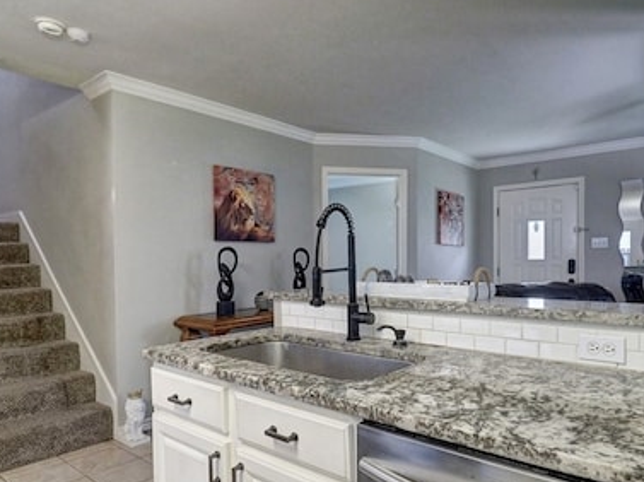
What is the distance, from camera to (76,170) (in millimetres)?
3528

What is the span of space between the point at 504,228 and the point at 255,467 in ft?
17.3

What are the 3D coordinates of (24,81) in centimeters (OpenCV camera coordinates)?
(-254, -135, 425)

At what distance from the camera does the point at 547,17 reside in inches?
94.9

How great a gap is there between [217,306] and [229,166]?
1.15m

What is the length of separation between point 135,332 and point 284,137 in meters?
2.16

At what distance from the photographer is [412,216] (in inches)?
189

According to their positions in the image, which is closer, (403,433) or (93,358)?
(403,433)

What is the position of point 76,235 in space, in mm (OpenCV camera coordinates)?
(-1804, -28, 3537)

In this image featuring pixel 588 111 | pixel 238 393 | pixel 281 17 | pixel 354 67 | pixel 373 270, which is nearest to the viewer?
pixel 238 393

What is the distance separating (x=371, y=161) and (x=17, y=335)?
11.1ft

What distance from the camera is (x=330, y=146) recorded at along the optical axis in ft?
15.5

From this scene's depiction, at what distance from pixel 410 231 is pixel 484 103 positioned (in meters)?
1.50

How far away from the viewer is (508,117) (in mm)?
4141

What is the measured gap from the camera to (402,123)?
14.2ft

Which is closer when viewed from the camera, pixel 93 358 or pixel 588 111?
pixel 93 358

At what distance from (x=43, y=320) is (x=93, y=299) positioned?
54 centimetres

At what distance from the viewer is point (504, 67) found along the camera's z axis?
3.03 metres

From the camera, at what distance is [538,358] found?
1.37m

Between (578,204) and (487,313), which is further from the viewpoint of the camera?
(578,204)

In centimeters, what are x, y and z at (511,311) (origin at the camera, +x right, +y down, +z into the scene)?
(60, 23, 142)

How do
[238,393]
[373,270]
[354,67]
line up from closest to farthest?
[238,393] → [373,270] → [354,67]

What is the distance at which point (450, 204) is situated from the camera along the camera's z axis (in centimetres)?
544
